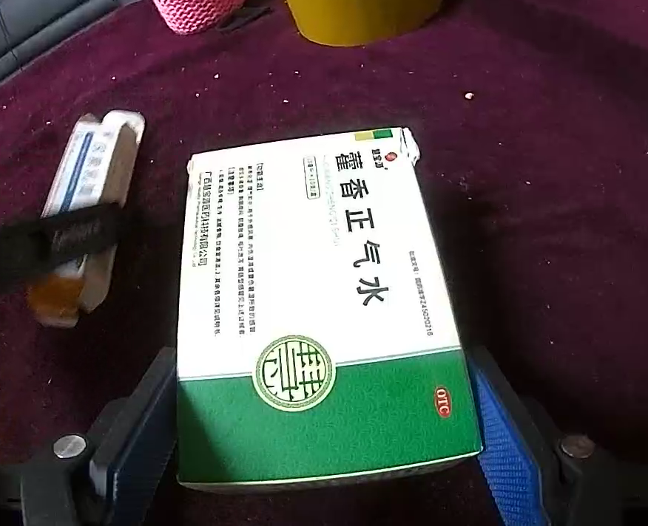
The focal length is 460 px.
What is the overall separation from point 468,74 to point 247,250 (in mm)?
160

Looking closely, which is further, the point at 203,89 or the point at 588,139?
the point at 203,89

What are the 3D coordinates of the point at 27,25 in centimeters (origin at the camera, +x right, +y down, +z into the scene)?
(-88.6, -69.5, 101.2)

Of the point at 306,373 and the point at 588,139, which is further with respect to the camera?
the point at 588,139

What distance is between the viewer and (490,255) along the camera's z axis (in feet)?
0.513

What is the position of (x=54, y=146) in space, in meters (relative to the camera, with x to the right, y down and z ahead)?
(-0.210, -0.088, 0.304)

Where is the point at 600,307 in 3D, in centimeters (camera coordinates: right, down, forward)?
(9.2, 1.6, 13.3)

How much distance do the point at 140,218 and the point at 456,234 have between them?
6.18 inches

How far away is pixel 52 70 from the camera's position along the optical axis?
41.6cm

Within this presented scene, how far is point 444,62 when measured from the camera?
0.222 meters

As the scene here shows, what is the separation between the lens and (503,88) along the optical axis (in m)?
0.199

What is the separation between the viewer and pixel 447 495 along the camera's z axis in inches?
4.69

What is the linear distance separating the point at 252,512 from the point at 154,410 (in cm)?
6.6

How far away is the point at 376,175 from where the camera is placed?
133 mm

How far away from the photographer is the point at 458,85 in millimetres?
209

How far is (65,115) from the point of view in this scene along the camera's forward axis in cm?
32.7

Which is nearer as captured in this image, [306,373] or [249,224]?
[306,373]

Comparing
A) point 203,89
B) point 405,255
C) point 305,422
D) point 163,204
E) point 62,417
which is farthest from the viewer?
point 203,89

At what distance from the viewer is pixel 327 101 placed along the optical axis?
0.231 metres

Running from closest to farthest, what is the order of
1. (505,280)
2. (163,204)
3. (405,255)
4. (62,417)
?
1. (405,255)
2. (505,280)
3. (62,417)
4. (163,204)

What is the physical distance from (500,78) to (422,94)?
0.136 ft

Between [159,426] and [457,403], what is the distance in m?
0.066
